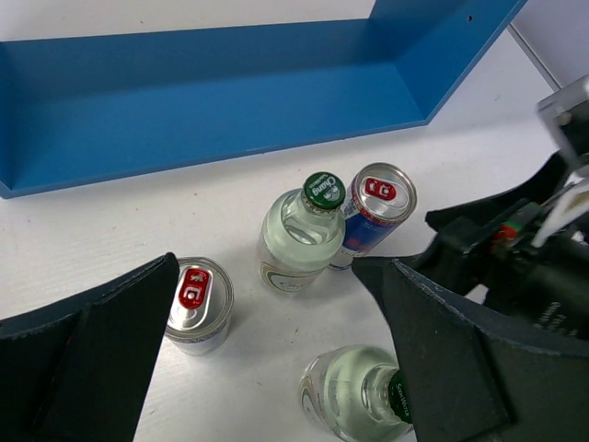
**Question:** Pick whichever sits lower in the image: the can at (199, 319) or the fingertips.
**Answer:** the can at (199, 319)

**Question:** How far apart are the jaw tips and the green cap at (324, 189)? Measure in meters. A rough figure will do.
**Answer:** ~0.09 meters

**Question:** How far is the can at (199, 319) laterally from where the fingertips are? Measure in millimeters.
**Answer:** left by 50 millimeters

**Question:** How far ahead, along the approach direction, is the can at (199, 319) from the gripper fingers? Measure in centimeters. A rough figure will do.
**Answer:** ~1 centimeter

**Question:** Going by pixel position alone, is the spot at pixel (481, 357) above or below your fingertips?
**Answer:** below

